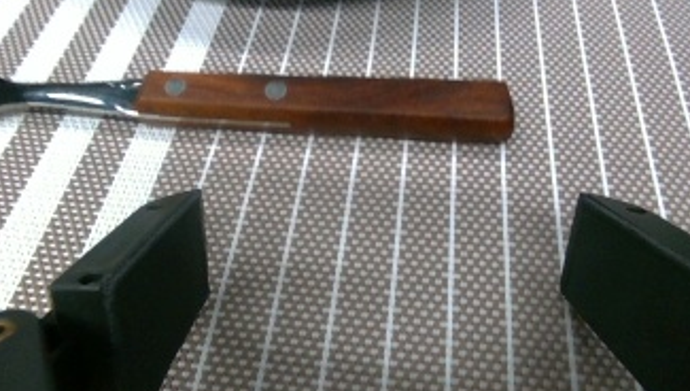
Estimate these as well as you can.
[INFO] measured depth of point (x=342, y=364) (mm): 96
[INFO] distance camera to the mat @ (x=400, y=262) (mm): 107
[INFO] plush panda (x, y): Plush panda not visible.
